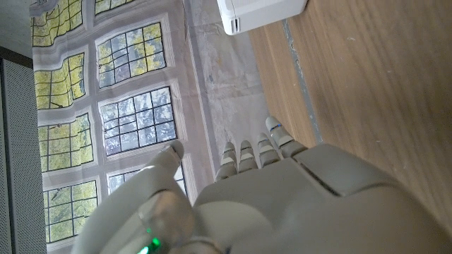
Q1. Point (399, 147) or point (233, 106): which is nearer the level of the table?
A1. point (399, 147)

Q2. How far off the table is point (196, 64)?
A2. 18.9 cm

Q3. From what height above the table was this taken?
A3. 11.0 cm

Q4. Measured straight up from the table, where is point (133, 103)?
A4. 43.2 cm

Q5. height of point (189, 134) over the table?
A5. 25.9 cm

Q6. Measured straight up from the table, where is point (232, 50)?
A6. 6.5 cm

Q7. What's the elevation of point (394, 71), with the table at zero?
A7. 0.0 cm

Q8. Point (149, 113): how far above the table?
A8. 38.0 cm

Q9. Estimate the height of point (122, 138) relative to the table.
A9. 49.0 cm

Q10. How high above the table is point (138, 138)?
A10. 43.1 cm

